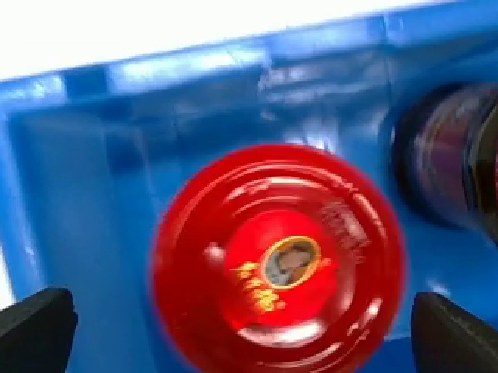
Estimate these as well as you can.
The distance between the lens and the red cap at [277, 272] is 14.8 centimetres.
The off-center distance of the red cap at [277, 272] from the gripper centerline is 0.9 centimetres right.
